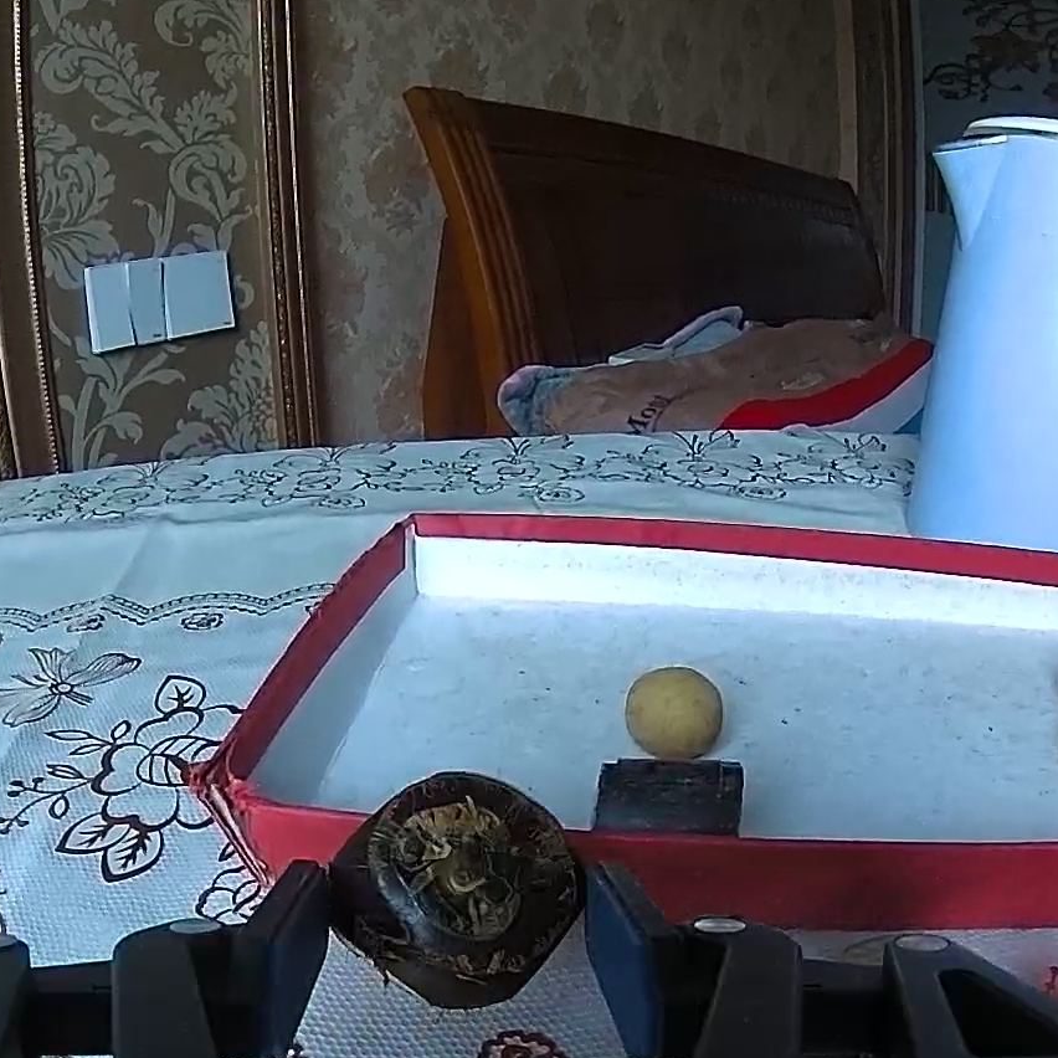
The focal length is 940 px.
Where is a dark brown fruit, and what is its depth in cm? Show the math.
Position in the image: (462, 877)
Edges: (388, 974), (527, 797)
Size in the image = sqrt((527 - 388)^2 + (974 - 797)^2) = 225 px
Real size: about 3.8 cm
Depth = focal length * real size / size in the image = 940 * 3.8 / 225 = 15.9 cm
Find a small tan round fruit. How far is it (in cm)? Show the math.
Position in the image: (668, 703)
Edges: (625, 712), (722, 712)
Size in the image = 722 - 625 = 97 px
Real size: about 2.9 cm
Depth = focal length * real size / size in the image = 940 * 2.9 / 97 = 28.1 cm
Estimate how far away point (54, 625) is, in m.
0.381
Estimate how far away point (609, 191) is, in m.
1.346
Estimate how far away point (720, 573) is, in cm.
35.9
